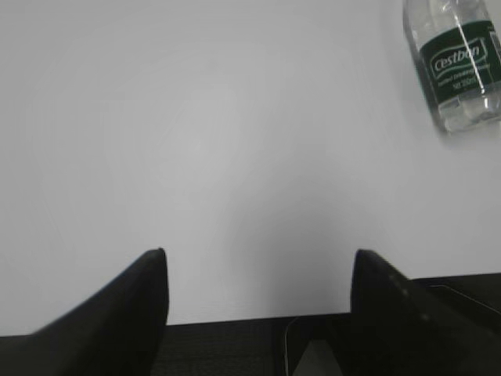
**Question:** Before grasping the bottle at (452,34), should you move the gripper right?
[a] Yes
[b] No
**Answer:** [a]

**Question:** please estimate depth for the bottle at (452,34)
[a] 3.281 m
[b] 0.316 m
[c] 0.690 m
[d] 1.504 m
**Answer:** [b]

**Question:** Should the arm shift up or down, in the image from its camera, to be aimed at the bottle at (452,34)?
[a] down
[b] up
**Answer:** [b]

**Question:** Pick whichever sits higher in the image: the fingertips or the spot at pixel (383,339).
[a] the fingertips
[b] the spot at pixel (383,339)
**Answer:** [a]

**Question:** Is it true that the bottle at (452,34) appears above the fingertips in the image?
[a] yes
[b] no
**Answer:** [a]

